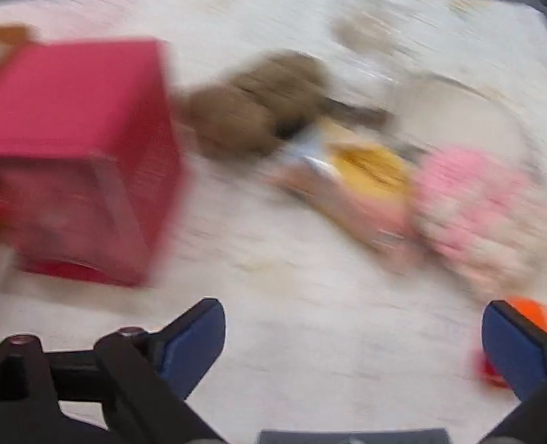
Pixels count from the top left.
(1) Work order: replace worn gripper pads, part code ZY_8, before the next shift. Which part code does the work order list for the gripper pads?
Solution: ZY_8
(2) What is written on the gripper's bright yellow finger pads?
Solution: The gripper's finger pads are dark blue rather than yellow, and no writing can be seen on them.
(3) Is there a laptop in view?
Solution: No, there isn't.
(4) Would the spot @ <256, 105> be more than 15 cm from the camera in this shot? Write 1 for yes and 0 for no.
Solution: 1
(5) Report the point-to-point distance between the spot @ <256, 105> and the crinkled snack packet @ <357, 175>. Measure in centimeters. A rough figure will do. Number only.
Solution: 10
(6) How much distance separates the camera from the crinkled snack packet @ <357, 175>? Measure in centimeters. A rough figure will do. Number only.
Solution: 33
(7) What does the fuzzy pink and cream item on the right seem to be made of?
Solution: It seems to be made of soft, fluffy yarn or fabric.
